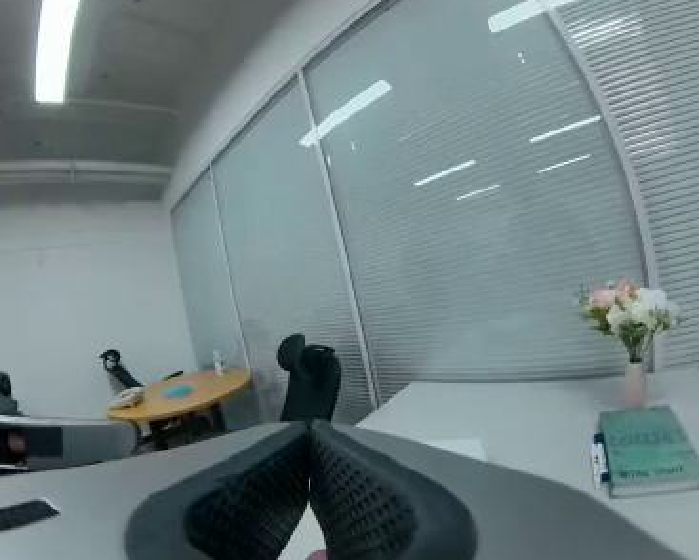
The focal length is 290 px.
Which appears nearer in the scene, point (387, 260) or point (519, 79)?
point (519, 79)

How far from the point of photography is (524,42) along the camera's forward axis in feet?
2.550

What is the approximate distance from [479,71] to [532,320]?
0.895 metres

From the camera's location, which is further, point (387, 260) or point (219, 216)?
point (219, 216)

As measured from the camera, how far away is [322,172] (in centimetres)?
137.8

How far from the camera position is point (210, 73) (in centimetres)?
197.3

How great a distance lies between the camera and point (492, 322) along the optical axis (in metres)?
1.010

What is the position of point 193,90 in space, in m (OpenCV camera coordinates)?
(-1.414, -1.804, 2.184)

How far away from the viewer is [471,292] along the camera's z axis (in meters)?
1.047

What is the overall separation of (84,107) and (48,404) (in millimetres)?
2938

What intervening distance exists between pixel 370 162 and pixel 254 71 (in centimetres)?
119.4

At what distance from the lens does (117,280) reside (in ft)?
7.855

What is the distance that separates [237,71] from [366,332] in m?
2.005

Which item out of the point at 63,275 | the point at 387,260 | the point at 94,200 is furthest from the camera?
the point at 94,200

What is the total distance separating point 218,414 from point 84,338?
170.6 cm

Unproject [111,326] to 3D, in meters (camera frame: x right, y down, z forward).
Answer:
(-2.344, 0.475, 2.288)

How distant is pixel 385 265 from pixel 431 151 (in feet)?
1.640

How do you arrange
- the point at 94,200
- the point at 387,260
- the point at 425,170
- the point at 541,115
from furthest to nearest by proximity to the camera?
the point at 94,200 > the point at 387,260 > the point at 425,170 > the point at 541,115

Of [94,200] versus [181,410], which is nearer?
[181,410]

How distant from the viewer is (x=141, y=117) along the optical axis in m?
2.372

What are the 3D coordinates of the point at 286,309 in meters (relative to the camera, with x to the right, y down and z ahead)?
(-0.372, 0.178, 1.690)

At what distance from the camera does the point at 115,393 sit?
7.196 ft

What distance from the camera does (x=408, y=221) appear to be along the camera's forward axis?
1.167 metres
